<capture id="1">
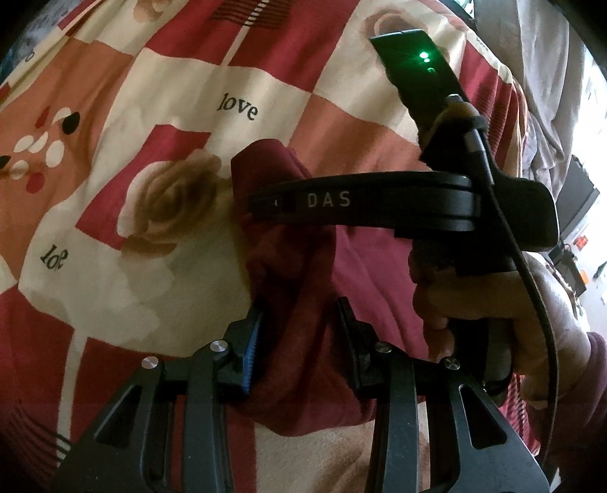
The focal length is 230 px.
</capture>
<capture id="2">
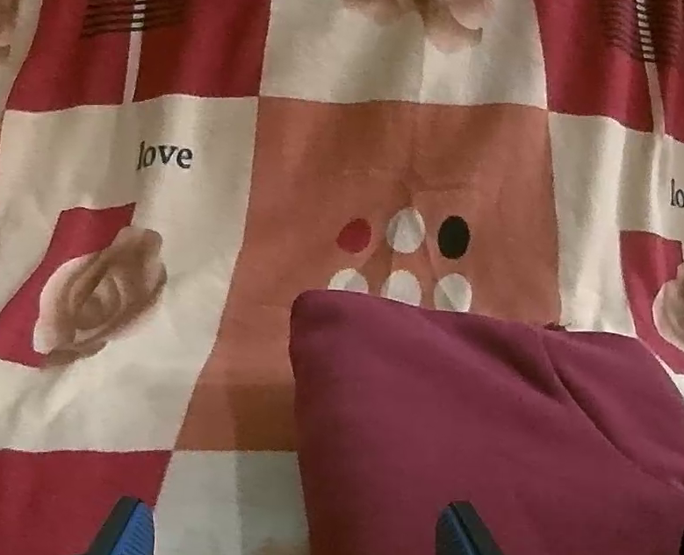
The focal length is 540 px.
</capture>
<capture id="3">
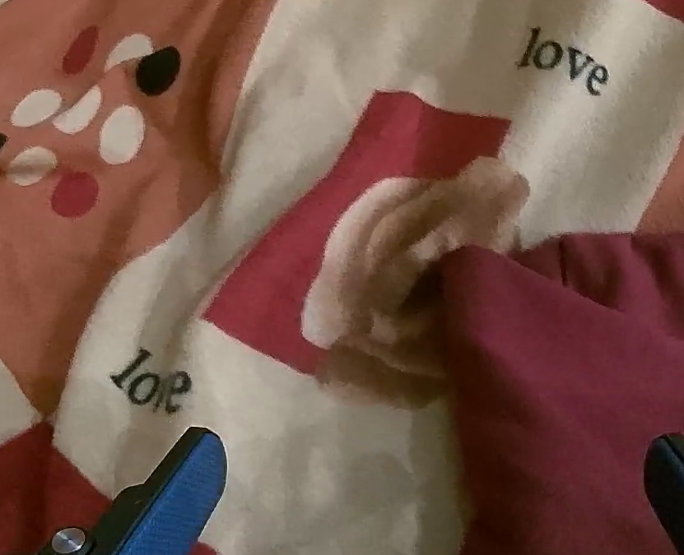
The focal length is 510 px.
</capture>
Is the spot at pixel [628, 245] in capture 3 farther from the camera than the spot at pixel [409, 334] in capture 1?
yes
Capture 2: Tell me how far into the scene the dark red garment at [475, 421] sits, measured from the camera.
8.1 in
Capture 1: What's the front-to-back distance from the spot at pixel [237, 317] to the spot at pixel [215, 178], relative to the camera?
2.7 in
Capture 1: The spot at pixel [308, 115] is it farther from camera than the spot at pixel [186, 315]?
yes
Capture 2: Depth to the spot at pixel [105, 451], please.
10.1 in
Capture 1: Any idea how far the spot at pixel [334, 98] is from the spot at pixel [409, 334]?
11.0 in
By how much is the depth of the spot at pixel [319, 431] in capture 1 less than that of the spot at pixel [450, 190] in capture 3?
4.8 in
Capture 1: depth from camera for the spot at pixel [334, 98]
9.8 in
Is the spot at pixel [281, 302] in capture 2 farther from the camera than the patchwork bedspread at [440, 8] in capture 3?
yes
